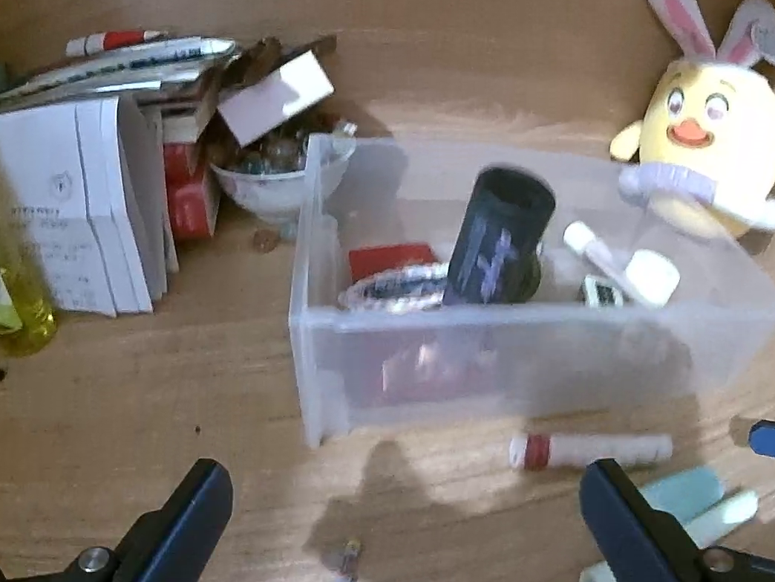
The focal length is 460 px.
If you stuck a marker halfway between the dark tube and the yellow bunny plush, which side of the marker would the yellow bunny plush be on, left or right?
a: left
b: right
b
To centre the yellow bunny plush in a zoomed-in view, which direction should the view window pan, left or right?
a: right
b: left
a
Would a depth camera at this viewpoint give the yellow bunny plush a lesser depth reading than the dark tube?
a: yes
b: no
b
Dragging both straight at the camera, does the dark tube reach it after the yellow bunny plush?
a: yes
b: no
b
